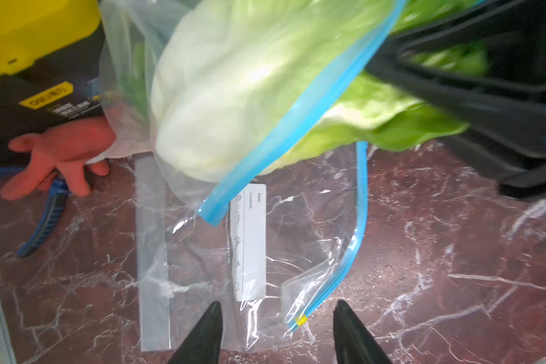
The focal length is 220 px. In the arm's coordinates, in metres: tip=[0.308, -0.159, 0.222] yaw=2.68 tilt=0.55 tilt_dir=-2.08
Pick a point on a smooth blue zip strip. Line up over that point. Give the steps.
Smooth blue zip strip: pixel (314, 102)
Spot straight below the gripper: (274, 237)
Error right in the image ~ 0.015 m
Error up in the image ~ 0.082 m
Image right, in the arm's axes = (cos(yaw), sin(yaw)) = (cos(2.68), sin(2.68)) = (-0.895, 0.445)
Image up, in the arm's axes = (-sin(yaw), cos(yaw)) = (-0.445, -0.895)
Move = error right * image right + error up * image up = 0.015 * (-0.895, 0.445) + 0.082 * (-0.445, -0.895) = (-0.050, -0.067) m
New position = tip + move = (0.308, -0.159) + (-0.050, -0.067) = (0.258, -0.226) m
Length of the move = sqrt((-0.050)**2 + (-0.067)**2) = 0.084 m
Lined up already (within 0.02 m)? 0.084 >= 0.02, so no
